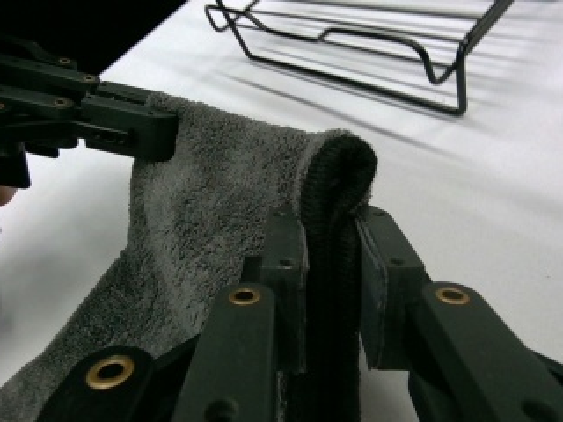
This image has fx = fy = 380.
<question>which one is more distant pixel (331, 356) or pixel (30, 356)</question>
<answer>Pixel (30, 356) is further.</answer>
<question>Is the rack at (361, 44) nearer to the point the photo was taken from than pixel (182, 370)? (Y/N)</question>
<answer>N</answer>
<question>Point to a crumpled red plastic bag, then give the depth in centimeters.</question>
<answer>I can't find the crumpled red plastic bag in this picture.</answer>
